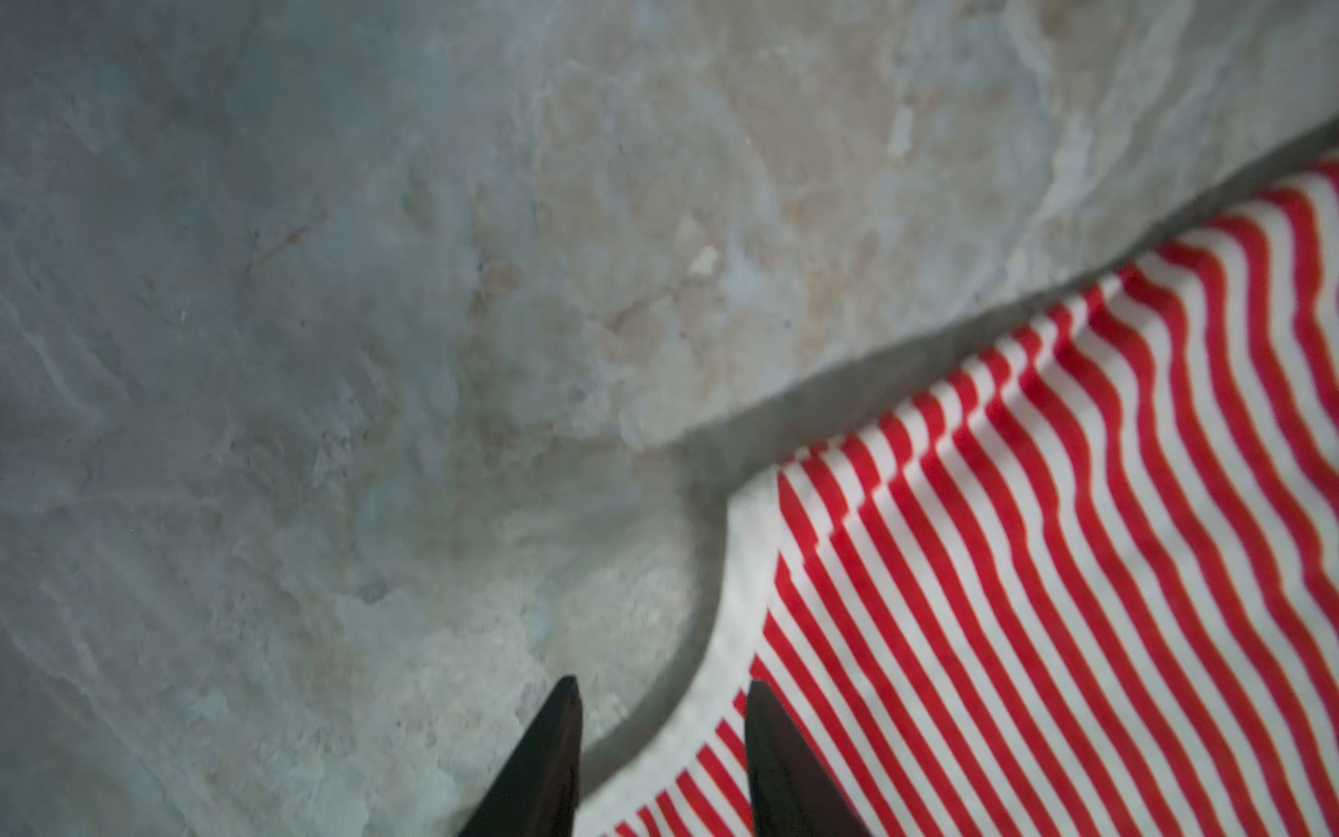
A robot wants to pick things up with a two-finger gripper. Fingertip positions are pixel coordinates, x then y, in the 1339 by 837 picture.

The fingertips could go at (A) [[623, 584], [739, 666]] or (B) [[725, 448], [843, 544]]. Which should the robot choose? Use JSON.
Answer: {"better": "B", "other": "slips"}

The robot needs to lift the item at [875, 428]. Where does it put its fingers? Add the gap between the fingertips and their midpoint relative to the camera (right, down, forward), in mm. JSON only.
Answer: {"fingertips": [[706, 442], [850, 559]], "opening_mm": 48, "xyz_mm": [32, 18, 126]}

